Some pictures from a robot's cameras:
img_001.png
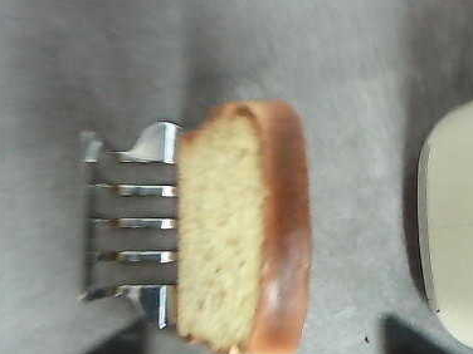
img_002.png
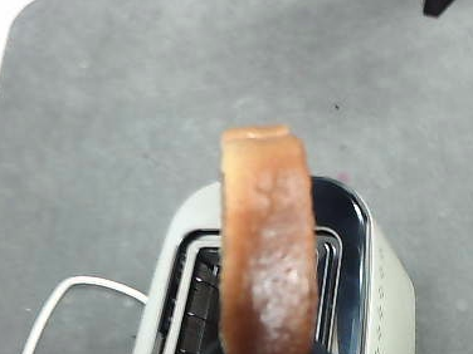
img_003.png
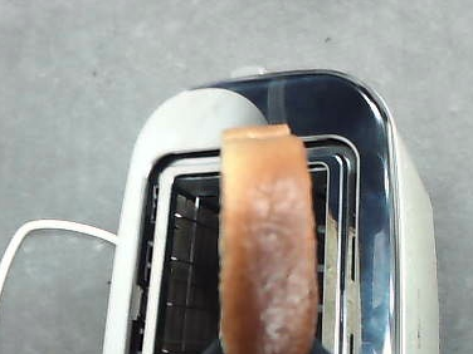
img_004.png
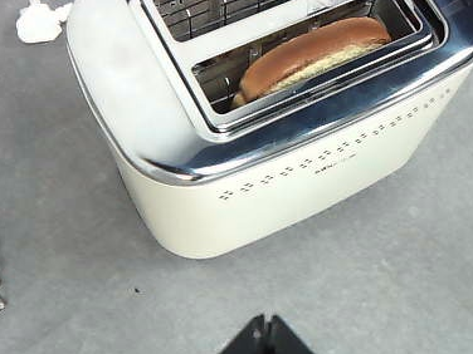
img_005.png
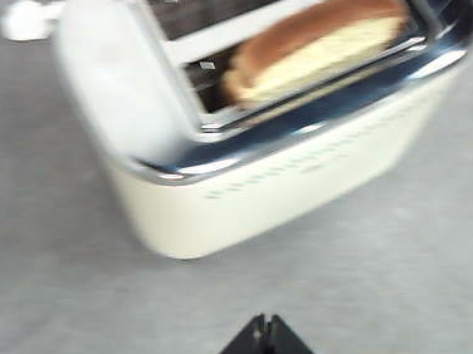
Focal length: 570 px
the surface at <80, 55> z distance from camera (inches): 13.2
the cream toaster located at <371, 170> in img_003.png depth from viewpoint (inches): 10.6
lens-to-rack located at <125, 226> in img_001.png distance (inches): 13.0
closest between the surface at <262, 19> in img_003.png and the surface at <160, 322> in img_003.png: surface at <160, 322> in img_003.png
